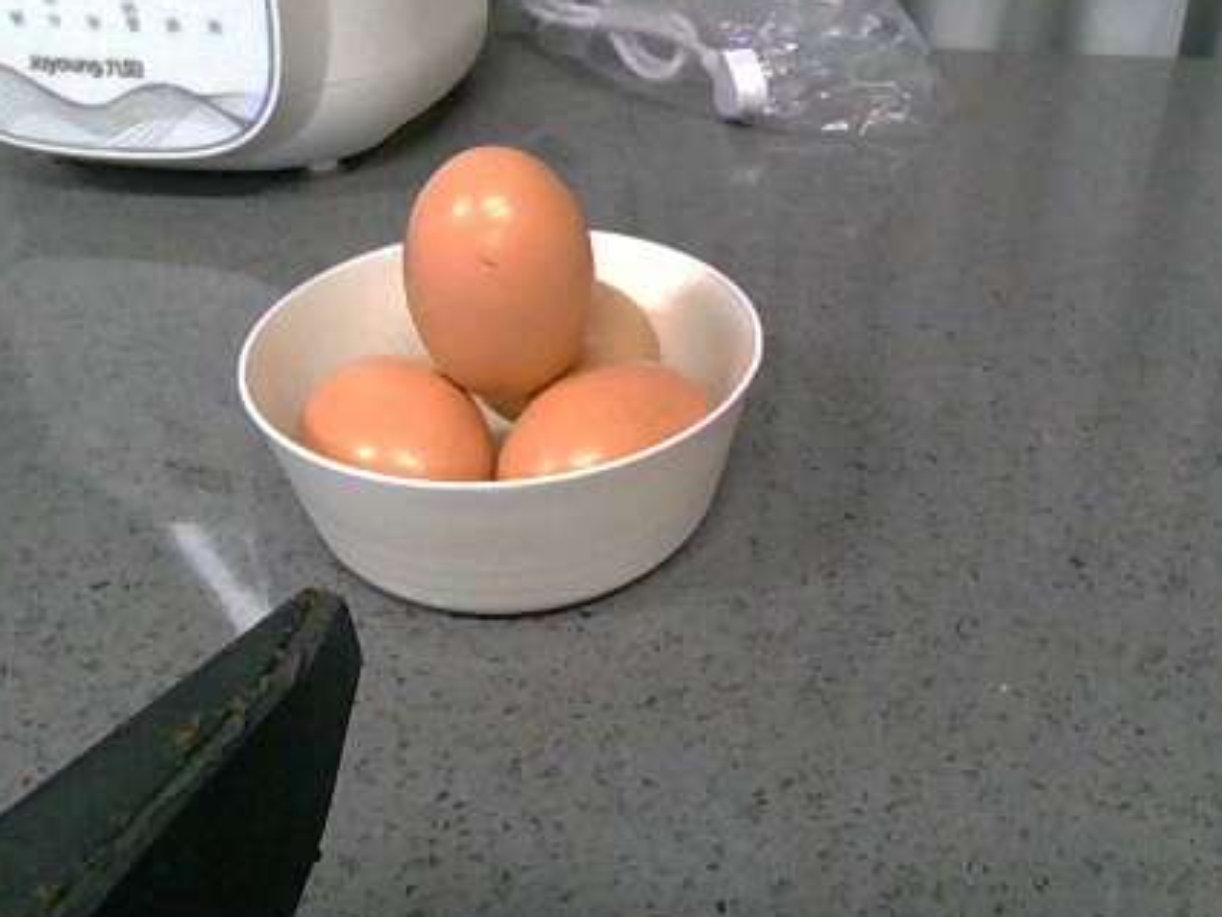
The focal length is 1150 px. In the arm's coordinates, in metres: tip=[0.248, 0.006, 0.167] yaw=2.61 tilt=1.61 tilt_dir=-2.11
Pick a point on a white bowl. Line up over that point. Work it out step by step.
White bowl: at (505, 529)
Going straight down, the gripper lands: below the picture
Offset right in the picture ≈ -0.050 m
Offset up in the picture ≈ 0.106 m
Picture right, in the arm's axes = (cos(yaw), sin(yaw)) = (cos(2.61), sin(2.61)) = (-0.862, 0.507)
Picture up, in the arm's axes = (-sin(yaw), cos(yaw)) = (-0.507, -0.862)
Move = offset right × picture right + offset up × picture up = -0.050 × (-0.862, 0.507) + 0.106 × (-0.507, -0.862) = (-0.011, -0.117) m
New position = tip + move = (0.248, 0.006) + (-0.011, -0.117) = (0.237, -0.111) m
Length of the move = √((-0.011)² + (-0.117)²) = 0.118 m
Already lined up (within 0.02 m)? 0.118 ≥ 0.02, so no
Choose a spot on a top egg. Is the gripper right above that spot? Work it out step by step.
Top egg: at (500, 269)
Going straight down, the gripper lands: below the picture
Offset right in the picture ≈ -0.053 m
Offset up in the picture ≈ 0.147 m
Picture right, in the arm's axes = (cos(yaw), sin(yaw)) = (cos(2.61), sin(2.61)) = (-0.862, 0.507)
Picture up, in the arm's axes = (-sin(yaw), cos(yaw)) = (-0.507, -0.862)
Move = offset right × picture right + offset up × picture up = -0.053 × (-0.862, 0.507) + 0.147 × (-0.507, -0.862) = (-0.029, -0.154) m
New position = tip + move = (0.248, 0.006) + (-0.029, -0.154) = (0.219, -0.148) m
Length of the move = √((-0.029)² + (-0.154)²) = 0.157 m
Lined up (within 0.02 m)? 0.157 ≥ 0.02, so no
